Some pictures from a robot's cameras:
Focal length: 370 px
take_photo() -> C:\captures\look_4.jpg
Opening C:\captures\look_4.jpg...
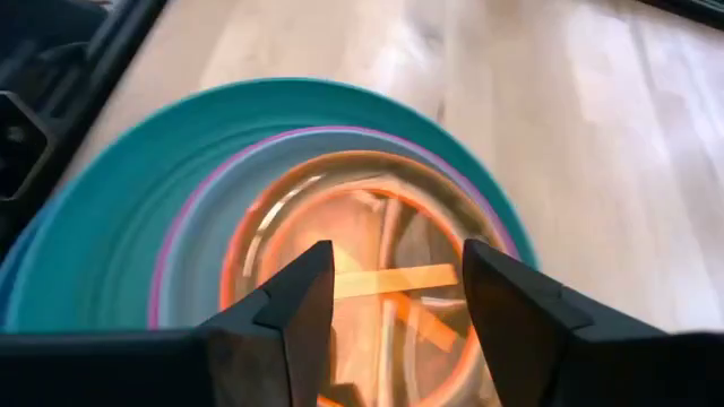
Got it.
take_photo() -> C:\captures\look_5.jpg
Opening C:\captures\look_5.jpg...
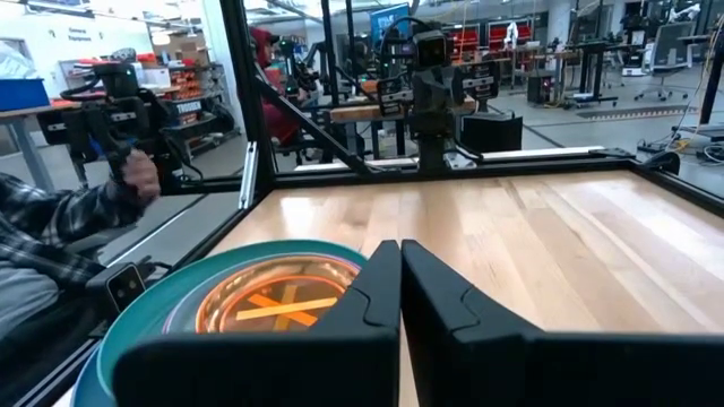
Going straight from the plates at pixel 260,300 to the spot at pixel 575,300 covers 12.1 inches.
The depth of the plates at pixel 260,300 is 14.0 inches.
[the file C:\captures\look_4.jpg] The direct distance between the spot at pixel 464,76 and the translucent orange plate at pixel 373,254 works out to 8.4 inches.
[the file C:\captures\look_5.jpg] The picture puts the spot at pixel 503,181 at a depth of 27.8 inches.
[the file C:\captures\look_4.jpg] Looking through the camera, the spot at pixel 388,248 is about 8.0 inches away.
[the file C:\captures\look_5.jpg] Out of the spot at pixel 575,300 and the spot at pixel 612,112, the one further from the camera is the spot at pixel 612,112.
